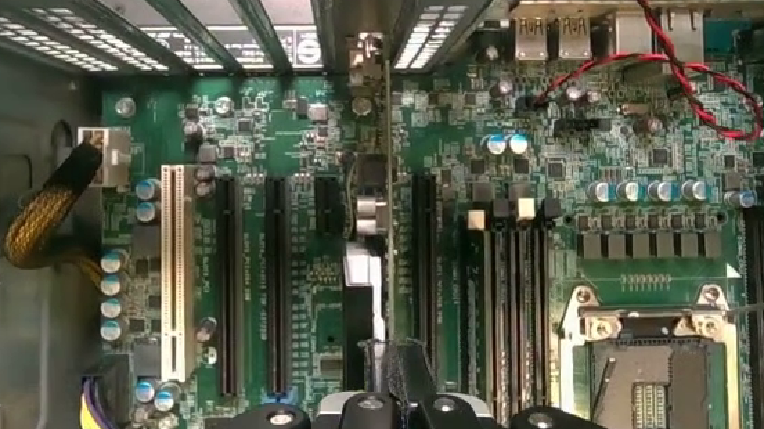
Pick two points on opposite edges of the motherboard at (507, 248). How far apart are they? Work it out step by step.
Physical size ≈ 27.8 cm
Opposite edges: (104, 245), (749, 250)
Size in the image = √((749 − 104)² + (250 − 245)²) = 645 px
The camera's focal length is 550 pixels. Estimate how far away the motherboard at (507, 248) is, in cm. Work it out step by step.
Distance from the camera = focal length × physical size ÷ size in the image = 550 × 27.8 ÷ 645 = 23.7 cm
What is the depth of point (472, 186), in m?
0.23
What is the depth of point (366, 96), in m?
0.23
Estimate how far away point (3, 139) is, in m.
0.18
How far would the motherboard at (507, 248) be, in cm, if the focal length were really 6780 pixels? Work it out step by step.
Distance from the camera = focal length × physical size ÷ size in the image = 6780 × 27.8 ÷ 645 = 292.2 cm
